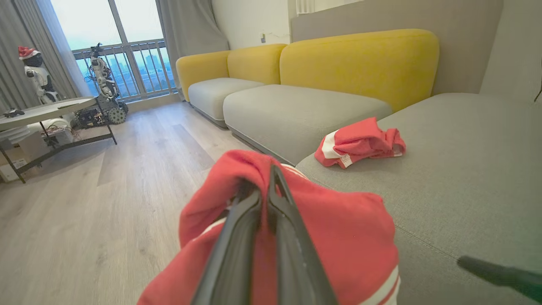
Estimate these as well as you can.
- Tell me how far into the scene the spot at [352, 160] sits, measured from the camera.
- 52.8 centimetres
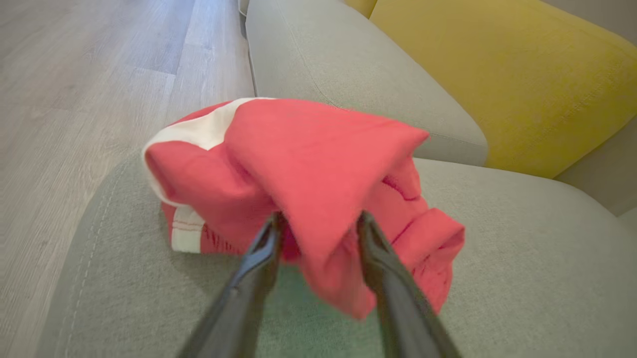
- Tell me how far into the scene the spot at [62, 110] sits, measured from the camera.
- 64.4 centimetres
